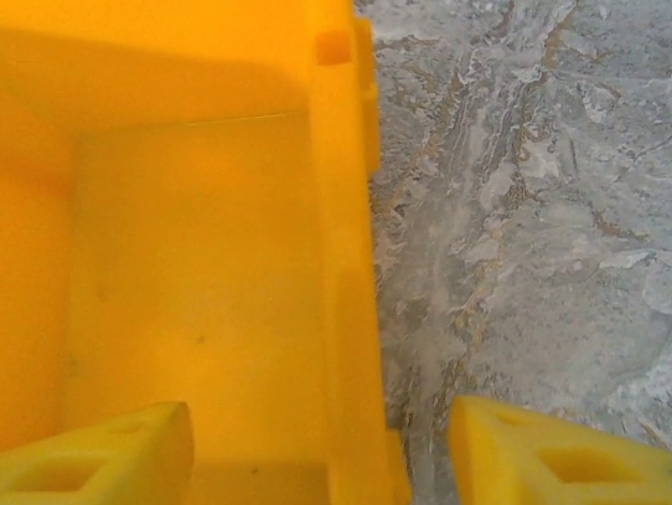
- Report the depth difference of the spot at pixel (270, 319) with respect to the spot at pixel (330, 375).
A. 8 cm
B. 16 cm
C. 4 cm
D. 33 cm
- A
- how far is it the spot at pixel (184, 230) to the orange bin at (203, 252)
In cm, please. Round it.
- 1 cm
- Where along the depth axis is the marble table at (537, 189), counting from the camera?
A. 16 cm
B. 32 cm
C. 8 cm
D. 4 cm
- A
